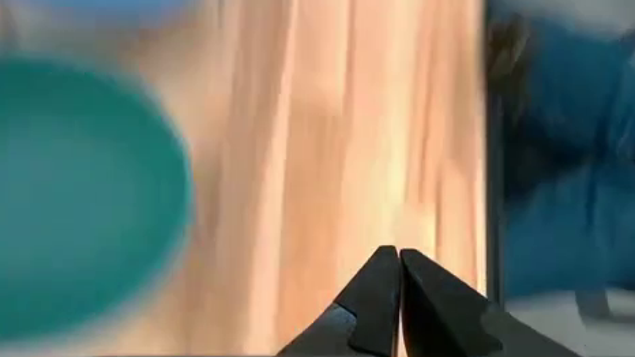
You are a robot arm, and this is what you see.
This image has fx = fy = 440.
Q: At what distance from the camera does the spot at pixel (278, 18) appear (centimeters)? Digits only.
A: 33.3
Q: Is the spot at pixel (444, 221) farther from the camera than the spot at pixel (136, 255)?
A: yes
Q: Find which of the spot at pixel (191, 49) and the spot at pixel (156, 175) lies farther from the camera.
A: spot at pixel (191, 49)
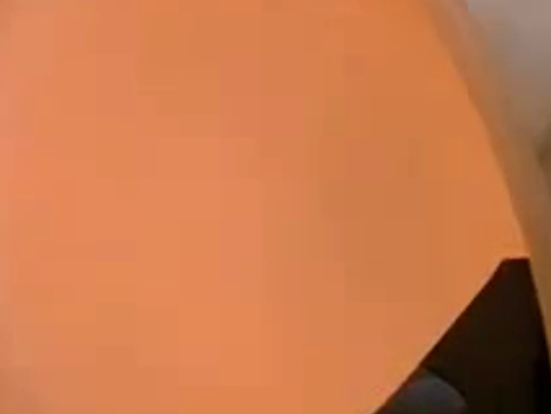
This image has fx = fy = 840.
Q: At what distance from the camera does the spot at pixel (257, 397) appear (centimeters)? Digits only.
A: 15.5
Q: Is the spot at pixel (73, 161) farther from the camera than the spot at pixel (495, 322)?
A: yes
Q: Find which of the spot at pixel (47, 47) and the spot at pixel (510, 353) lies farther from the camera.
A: spot at pixel (47, 47)
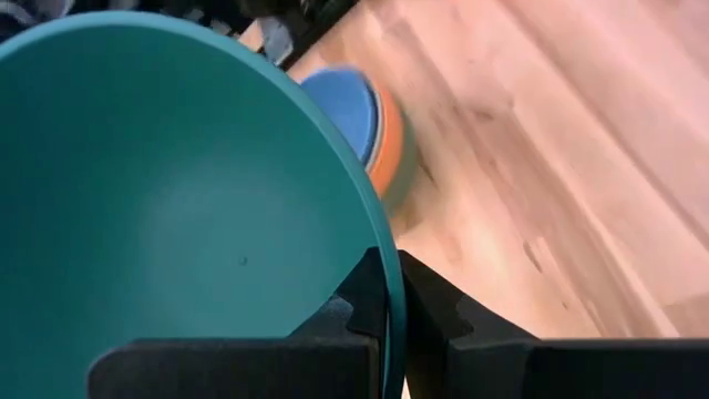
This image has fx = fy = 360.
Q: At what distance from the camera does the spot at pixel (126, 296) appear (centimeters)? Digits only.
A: 14.9
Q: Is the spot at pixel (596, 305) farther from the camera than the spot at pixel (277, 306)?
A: yes
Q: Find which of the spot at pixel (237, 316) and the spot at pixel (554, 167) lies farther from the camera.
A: spot at pixel (554, 167)
